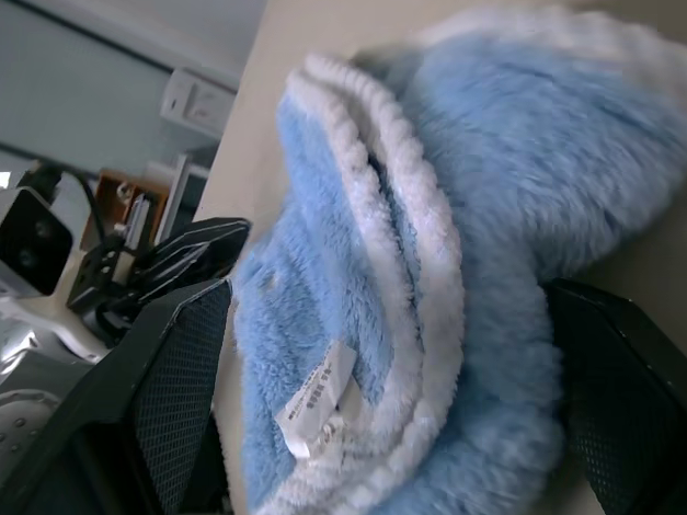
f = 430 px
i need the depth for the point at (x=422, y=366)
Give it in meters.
0.07
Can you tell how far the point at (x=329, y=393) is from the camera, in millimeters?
84
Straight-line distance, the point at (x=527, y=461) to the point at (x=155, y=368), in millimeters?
61
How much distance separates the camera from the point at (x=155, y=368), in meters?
0.06
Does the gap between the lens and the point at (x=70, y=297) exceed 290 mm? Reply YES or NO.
NO
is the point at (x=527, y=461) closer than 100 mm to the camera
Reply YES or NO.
YES
